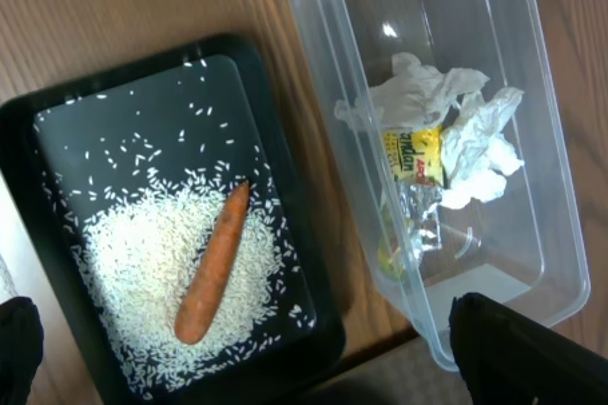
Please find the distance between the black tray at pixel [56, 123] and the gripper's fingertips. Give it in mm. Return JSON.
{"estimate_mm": 268}
